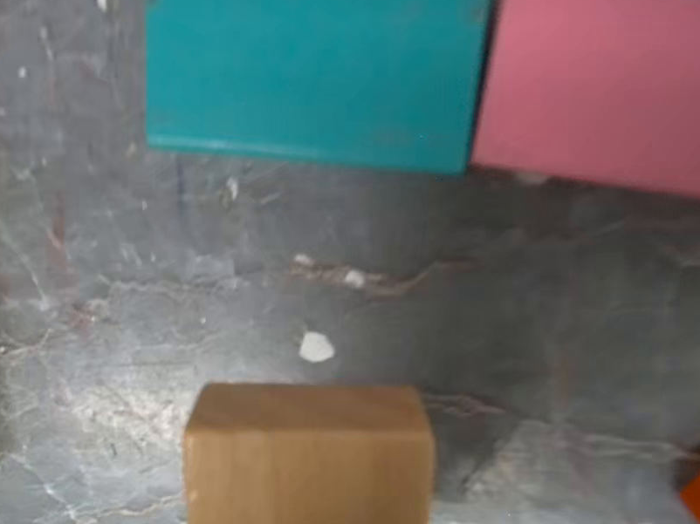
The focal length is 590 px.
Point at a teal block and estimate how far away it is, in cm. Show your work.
Location: (324, 68)
Edges: (147, 57), (479, 77)
Size in pixels = √((479 - 147)² + (77 - 57)²) = 333 px
Actual size ≈ 6.0 cm
Distance from the camera = focal length · actual size / size in pixels = 590 · 6.0 / 333 = 10.6 cm
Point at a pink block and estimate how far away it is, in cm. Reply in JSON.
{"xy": [696, 93], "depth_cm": 9.7}
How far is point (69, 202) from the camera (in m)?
0.133
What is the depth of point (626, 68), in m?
0.098
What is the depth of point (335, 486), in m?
0.069
